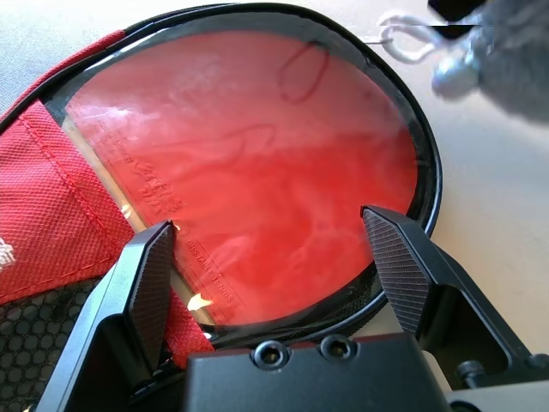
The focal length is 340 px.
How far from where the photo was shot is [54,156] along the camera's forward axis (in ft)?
0.382

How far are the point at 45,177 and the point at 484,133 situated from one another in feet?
0.651

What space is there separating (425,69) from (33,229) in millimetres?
204

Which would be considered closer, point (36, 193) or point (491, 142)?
point (36, 193)

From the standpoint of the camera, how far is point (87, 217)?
0.111m

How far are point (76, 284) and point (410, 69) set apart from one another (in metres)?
0.195

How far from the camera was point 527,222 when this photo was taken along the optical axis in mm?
153

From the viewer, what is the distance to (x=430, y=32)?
0.665 ft

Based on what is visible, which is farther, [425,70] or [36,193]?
[425,70]

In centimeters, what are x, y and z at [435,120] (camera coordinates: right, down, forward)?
(8.7, -4.5, 17.7)

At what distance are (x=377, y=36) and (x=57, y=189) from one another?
0.187 m

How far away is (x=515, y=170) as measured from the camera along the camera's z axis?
16.5 centimetres

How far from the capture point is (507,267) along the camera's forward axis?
14.5 cm

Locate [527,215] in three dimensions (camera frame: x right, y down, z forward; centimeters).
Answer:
(12.0, 0.5, 15.5)

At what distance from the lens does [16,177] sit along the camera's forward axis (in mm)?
117

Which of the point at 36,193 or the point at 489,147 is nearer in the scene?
the point at 36,193

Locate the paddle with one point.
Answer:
[256, 163]

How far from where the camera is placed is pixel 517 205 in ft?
0.516
